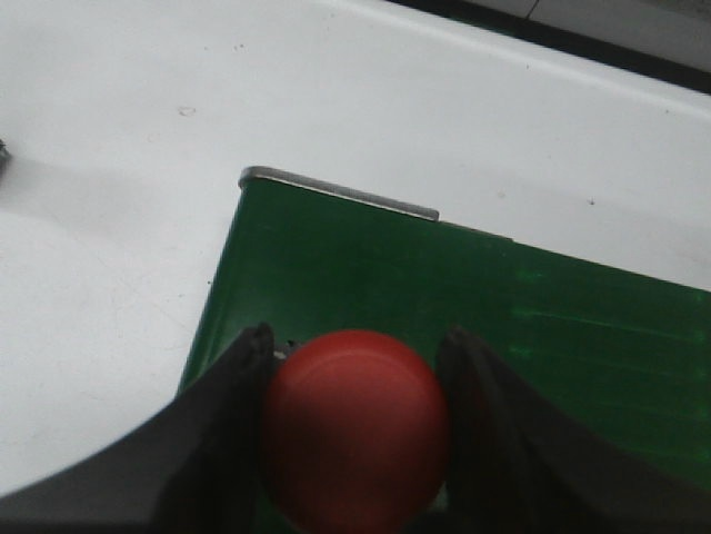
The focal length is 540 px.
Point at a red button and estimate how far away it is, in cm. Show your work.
Position in the image: (357, 419)
Opposite edges: (262, 432), (448, 432)
Size in the image = 448 - 262 = 186 px
Actual size ~ 3.6 cm
Depth = focal length * actual size / size in the image = 540 * 3.6 / 186 = 10.5 cm
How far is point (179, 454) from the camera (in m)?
0.07
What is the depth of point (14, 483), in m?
0.22
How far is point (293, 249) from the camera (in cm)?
20.9
